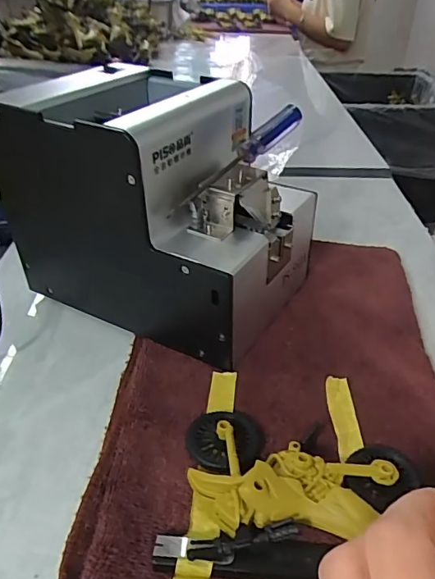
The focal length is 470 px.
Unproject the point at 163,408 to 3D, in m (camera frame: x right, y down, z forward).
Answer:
(-0.031, 0.070, 0.273)

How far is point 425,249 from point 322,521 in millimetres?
310

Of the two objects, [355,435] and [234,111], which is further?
[234,111]

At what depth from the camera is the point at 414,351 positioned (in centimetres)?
31.0

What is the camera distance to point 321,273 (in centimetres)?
38.5

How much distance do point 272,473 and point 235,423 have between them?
0.145 ft

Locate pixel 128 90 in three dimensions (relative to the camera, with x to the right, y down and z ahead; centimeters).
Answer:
(-6.2, -13.9, 34.5)

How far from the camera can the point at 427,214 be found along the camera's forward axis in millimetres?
1376

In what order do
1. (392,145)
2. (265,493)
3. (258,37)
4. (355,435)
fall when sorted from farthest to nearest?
1. (258,37)
2. (392,145)
3. (355,435)
4. (265,493)

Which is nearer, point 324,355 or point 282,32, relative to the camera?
point 324,355

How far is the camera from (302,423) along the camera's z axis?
267mm

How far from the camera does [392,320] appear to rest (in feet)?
1.09

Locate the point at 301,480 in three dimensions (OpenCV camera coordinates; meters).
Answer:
(0.041, 0.094, 0.224)

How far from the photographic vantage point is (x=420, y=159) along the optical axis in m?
1.26

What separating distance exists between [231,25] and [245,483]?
1.50 meters

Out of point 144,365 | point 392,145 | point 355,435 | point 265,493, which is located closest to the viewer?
point 265,493

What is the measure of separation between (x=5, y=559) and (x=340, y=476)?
16.4cm

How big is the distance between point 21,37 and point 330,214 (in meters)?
0.78

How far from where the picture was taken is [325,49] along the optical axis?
1505 mm

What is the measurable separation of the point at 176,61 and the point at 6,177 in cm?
97.6

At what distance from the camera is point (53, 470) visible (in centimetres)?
25.4

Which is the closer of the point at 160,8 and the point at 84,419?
the point at 84,419

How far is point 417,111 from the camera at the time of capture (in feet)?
3.92
